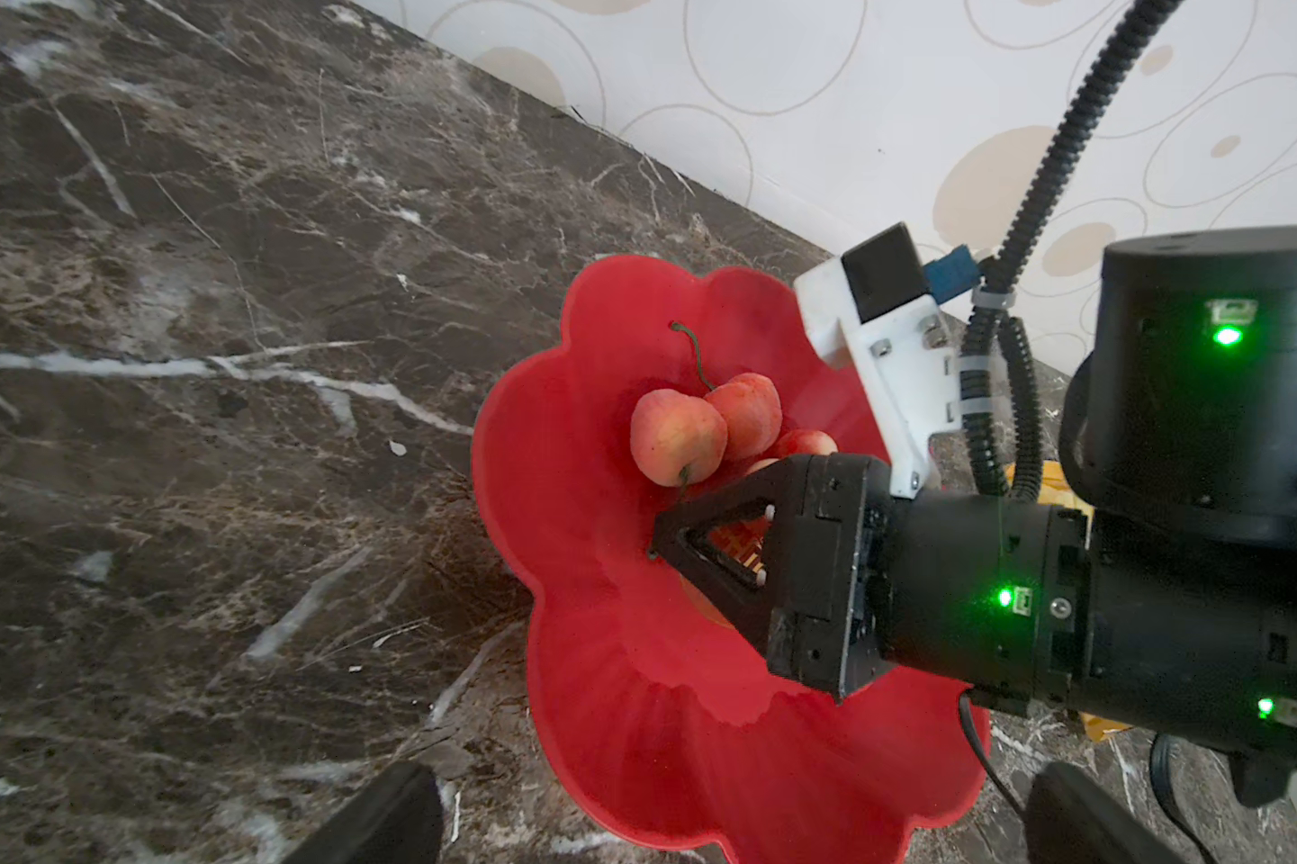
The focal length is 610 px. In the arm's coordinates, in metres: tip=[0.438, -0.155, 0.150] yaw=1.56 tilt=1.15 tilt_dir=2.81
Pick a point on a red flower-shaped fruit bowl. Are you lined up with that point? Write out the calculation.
Red flower-shaped fruit bowl: at (694, 751)
Going straight down, the gripper lands at: (482, 838)
Gap right in the image ≈ 0.066 m
Gap up in the image ≈ 0.027 m
Image right, in the arm's axes = (cos(yaw), sin(yaw)) = (cos(1.56), sin(1.56)) = (0.011, 1.000)
Image up, in the arm's axes = (-sin(yaw), cos(yaw)) = (-1.000, 0.011)
Move = gap right × image right + gap up × image up = 0.066 × (0.011, 1.000) + 0.027 × (-1.000, 0.011) = (-0.026, 0.066) m
New position = tip + move = (0.438, -0.155) + (-0.026, 0.066) = (0.412, -0.089) m
Distance to move = √((-0.026)² + 0.066²) = 0.071 m
Lined up (within 0.02 m)? 0.071 ≥ 0.02, so no
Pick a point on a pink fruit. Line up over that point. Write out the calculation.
Pink fruit: at (676, 421)
Going straight down, the gripper lands at: (482, 838)
Gap right in the image ≈ 0.038 m
Gap up in the image ≈ 0.138 m
Image right, in the arm's axes = (cos(yaw), sin(yaw)) = (cos(1.56), sin(1.56)) = (0.011, 1.000)
Image up, in the arm's axes = (-sin(yaw), cos(yaw)) = (-1.000, 0.011)
Move = gap right × image right + gap up × image up = 0.038 × (0.011, 1.000) + 0.138 × (-1.000, 0.011) = (-0.138, 0.040) m
New position = tip + move = (0.438, -0.155) + (-0.138, 0.040) = (0.300, -0.115) m
Distance to move = √((-0.138)² + 0.040²) = 0.144 m
Already lined up (within 0.02 m)? 0.144 ≥ 0.02, so no
